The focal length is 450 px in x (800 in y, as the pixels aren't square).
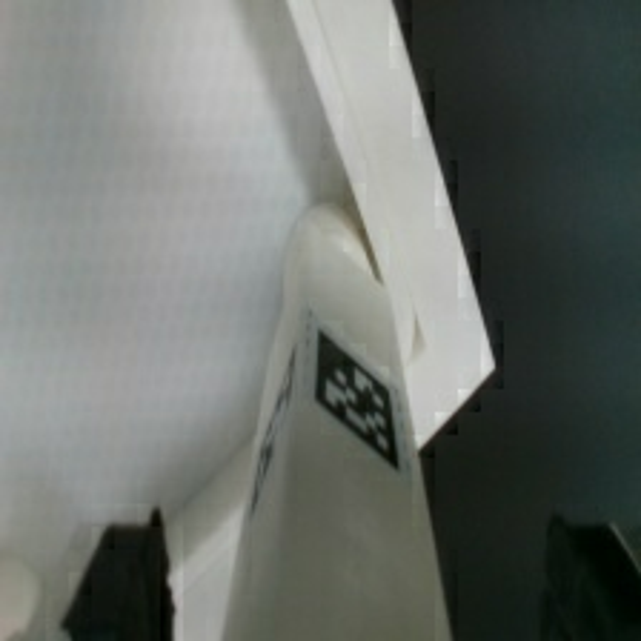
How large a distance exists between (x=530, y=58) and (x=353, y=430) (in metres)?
0.132

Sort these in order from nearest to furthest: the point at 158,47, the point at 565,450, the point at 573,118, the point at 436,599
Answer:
the point at 436,599
the point at 158,47
the point at 573,118
the point at 565,450

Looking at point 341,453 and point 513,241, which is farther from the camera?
point 513,241

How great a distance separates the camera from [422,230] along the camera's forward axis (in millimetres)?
157

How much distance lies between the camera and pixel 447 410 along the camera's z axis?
6.84 inches

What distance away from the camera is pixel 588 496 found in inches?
8.92

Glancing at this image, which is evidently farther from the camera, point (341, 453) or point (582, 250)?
point (582, 250)

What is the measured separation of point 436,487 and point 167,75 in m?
0.154

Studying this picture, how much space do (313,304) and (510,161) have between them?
0.111 m

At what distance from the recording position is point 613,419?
8.60 inches

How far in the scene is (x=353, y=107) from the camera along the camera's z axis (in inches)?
5.74

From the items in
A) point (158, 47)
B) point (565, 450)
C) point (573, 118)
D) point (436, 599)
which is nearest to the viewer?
point (436, 599)

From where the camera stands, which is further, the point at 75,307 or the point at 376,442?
the point at 75,307

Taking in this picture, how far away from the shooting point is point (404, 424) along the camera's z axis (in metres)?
0.108

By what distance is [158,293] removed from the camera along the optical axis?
0.588 feet

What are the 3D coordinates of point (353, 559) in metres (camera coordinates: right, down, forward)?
(0.005, 0.022, 0.073)

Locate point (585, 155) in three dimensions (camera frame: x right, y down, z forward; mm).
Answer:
(108, -37, 189)

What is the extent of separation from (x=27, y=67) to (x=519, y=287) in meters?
0.197

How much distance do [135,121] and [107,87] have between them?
0.011m

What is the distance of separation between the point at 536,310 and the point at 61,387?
20.1 centimetres

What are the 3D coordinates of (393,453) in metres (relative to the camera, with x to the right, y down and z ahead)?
(0.015, 0.017, 0.098)

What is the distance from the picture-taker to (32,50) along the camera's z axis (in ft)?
0.513

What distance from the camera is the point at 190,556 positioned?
182 mm
